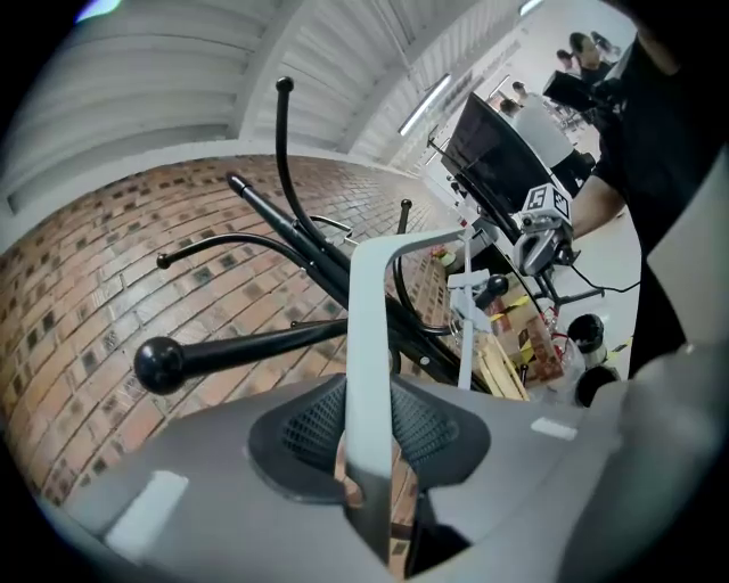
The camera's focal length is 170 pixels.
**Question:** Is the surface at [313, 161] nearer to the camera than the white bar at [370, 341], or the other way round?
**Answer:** The white bar at [370, 341] is closer.

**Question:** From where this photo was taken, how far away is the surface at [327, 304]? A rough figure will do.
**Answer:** Roughly 52 centimetres from the viewpoint.

